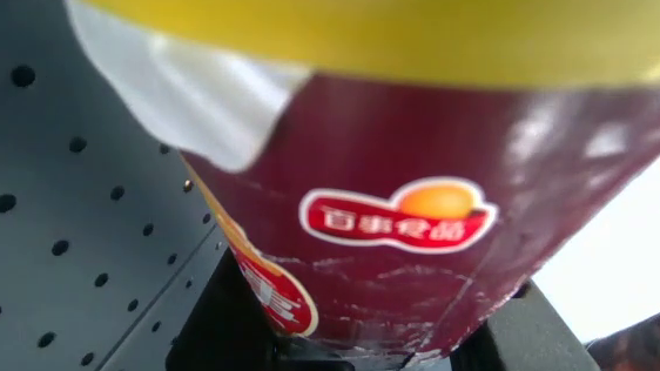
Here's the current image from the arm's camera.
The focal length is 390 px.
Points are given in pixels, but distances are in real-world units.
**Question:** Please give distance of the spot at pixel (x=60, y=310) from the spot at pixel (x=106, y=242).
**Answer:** My estimate is 2.6 cm.

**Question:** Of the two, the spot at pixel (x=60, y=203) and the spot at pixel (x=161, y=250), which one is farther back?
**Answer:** That would be the spot at pixel (x=161, y=250).

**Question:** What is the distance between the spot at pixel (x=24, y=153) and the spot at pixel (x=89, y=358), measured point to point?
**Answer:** Roughly 9.1 cm in a straight line.

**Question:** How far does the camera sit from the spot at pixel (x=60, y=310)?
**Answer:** 12.6 cm, roughly.

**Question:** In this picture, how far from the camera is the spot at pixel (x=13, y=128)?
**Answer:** Maybe 9.4 cm.

